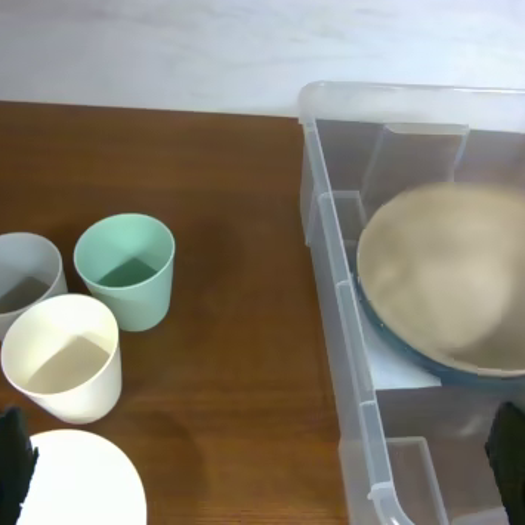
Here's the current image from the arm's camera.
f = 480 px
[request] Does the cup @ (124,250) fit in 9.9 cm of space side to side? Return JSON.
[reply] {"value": true}
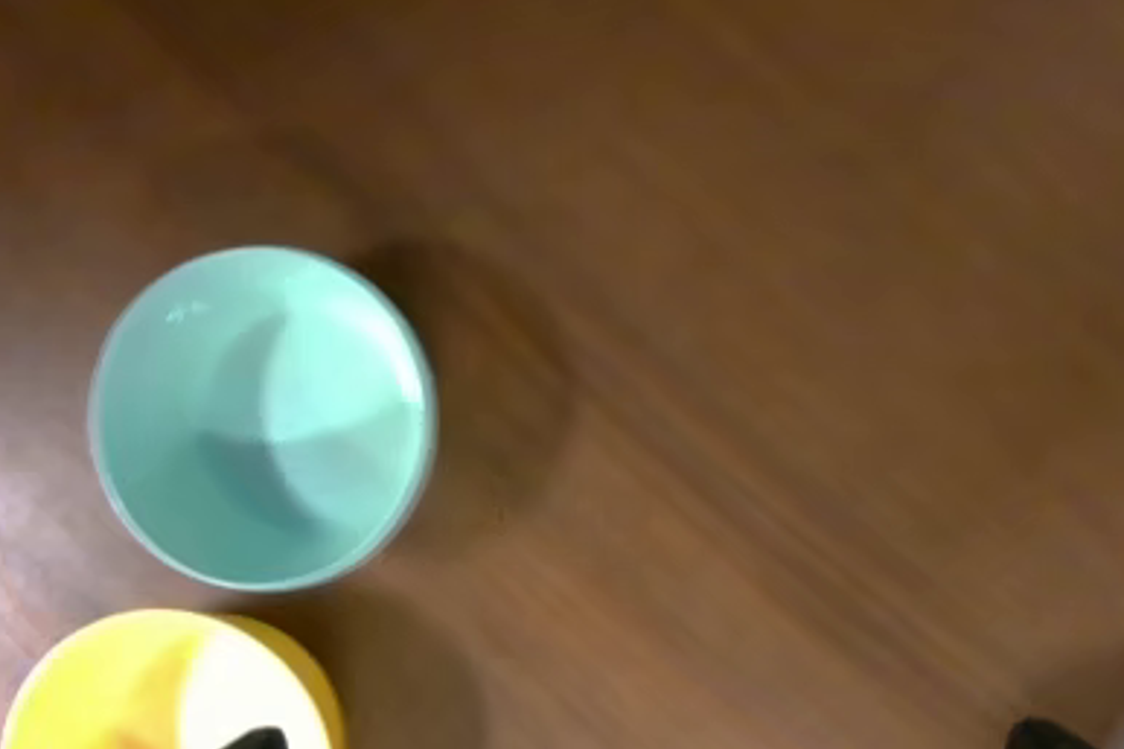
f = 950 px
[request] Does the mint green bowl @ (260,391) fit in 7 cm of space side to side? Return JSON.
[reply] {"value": false}
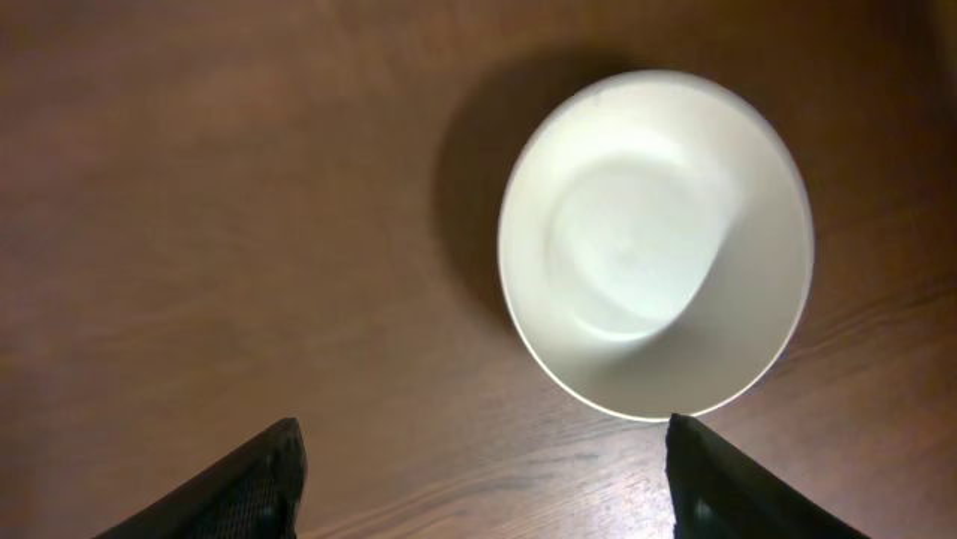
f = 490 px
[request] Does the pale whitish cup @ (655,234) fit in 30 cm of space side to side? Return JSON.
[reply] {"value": true}
